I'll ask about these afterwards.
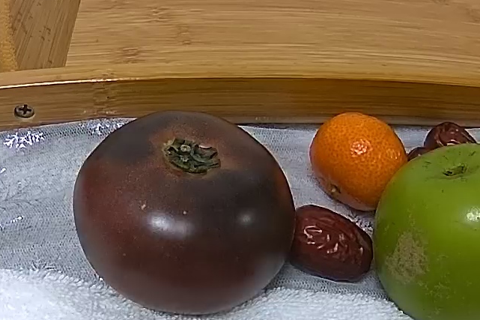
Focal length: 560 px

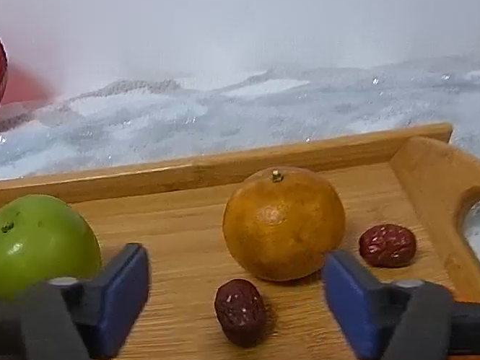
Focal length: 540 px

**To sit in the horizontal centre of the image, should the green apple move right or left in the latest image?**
Right.

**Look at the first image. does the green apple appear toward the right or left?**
Right.

